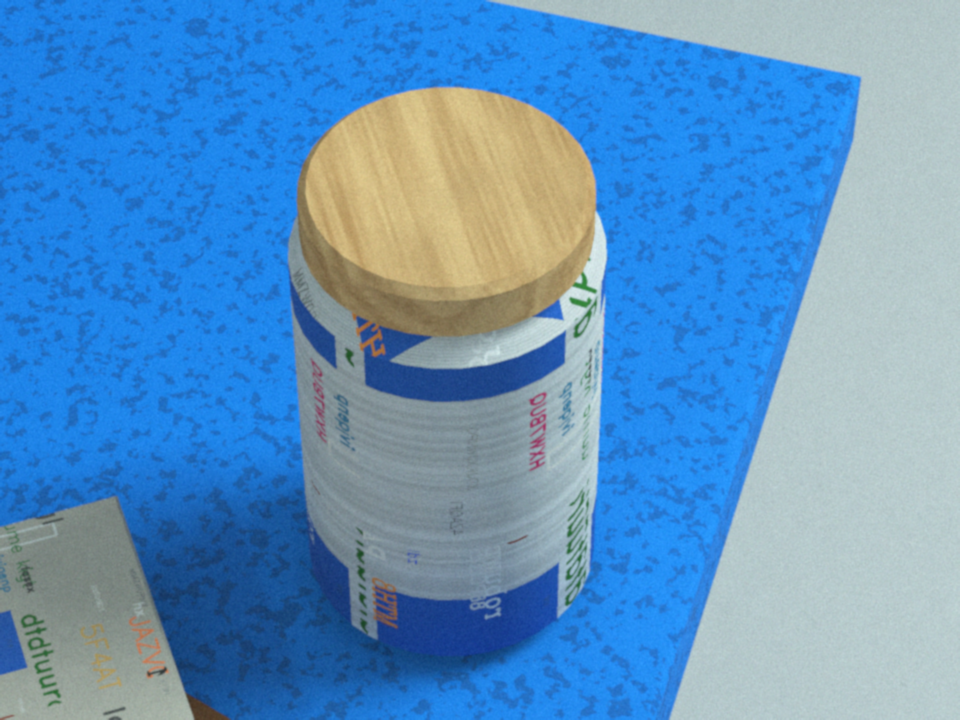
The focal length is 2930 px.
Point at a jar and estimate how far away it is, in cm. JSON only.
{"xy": [449, 367], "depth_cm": 61.5}
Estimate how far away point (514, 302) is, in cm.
60.9
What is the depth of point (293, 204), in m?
0.800
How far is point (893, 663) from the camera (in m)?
1.433
